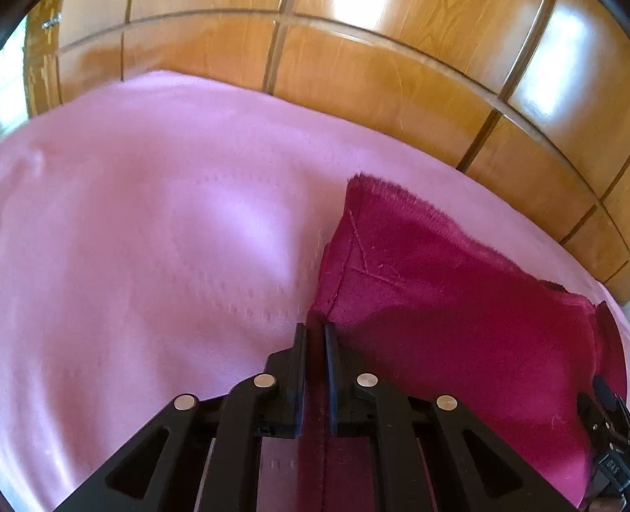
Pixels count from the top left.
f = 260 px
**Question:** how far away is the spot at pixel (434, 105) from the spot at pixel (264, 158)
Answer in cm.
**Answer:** 34.9cm or so.

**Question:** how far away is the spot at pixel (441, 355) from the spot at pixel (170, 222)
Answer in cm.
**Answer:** 18.4cm or so.

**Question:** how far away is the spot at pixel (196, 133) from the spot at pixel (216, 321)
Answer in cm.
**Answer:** 22.5cm or so.

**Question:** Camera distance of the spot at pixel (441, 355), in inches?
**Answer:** 4.8in from the camera.

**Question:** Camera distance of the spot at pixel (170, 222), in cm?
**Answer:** It's about 15.4cm away.

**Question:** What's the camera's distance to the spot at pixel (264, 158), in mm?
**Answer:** The spot at pixel (264, 158) sits about 233mm away.

